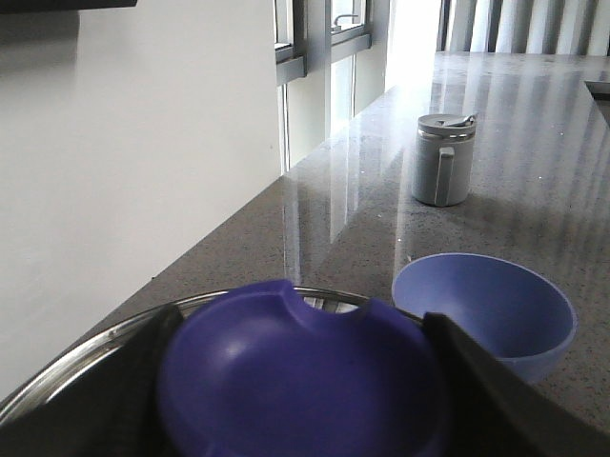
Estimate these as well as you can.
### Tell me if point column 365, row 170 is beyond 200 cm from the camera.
no

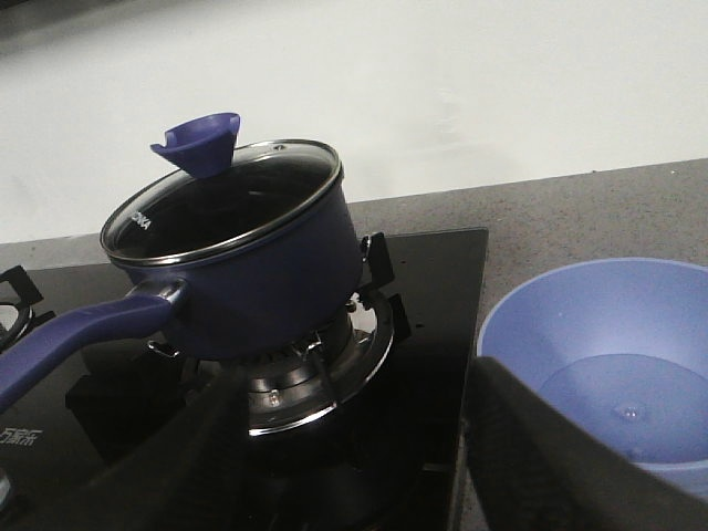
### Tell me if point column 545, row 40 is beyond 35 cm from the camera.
yes

